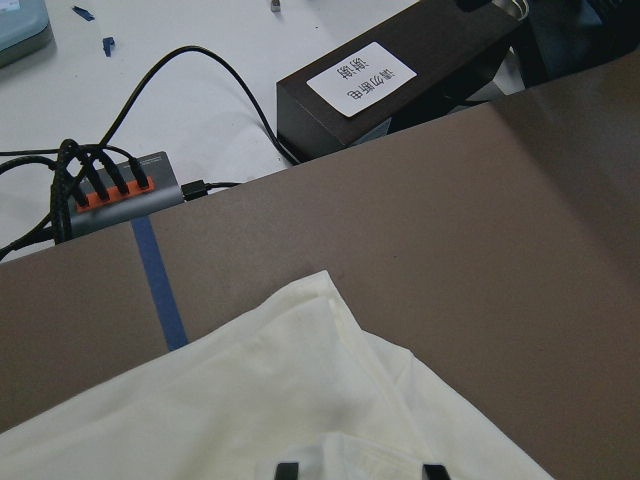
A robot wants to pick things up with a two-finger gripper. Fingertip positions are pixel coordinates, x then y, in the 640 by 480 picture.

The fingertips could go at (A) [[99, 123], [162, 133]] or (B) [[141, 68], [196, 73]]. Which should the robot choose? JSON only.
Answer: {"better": "B", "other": "misses"}

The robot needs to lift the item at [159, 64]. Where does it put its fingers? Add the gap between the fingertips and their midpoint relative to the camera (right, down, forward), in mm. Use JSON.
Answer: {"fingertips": [[135, 78], [183, 89]], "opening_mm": 46, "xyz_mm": [-147, -140, 419]}

